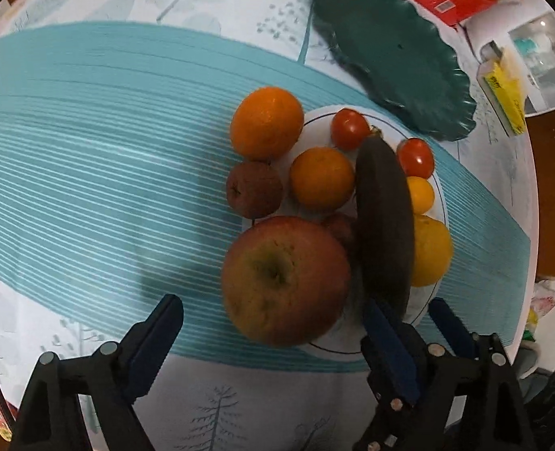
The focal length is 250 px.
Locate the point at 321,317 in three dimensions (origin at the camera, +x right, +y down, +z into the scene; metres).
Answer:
(0.019, 0.040, 0.102)

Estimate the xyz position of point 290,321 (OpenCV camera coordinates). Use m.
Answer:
(0.005, 0.040, 0.099)

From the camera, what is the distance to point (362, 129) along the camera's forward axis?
152 millimetres

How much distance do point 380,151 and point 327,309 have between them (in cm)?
8.9

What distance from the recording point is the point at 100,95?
12.3 centimetres

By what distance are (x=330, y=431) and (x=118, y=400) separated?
206mm

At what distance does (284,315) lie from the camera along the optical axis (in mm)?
98

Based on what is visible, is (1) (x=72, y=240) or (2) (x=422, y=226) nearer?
(1) (x=72, y=240)

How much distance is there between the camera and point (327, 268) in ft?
0.339

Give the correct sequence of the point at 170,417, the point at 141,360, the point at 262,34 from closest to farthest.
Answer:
the point at 141,360 → the point at 170,417 → the point at 262,34

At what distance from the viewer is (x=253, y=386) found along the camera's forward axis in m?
0.146

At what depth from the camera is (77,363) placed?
5.3 cm

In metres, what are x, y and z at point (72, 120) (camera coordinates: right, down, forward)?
(-0.141, -0.074, 0.116)

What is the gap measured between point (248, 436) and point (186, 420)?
2.03 inches

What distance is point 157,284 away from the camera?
133 millimetres

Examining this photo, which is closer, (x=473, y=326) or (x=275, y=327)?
(x=275, y=327)

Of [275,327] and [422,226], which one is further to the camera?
[422,226]

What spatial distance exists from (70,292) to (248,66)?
0.199 m

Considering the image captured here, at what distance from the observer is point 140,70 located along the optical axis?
13.2cm

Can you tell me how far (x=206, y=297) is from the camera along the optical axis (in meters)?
0.141

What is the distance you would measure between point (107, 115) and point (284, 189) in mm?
132

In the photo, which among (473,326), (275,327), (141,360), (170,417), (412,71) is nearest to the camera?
(141,360)
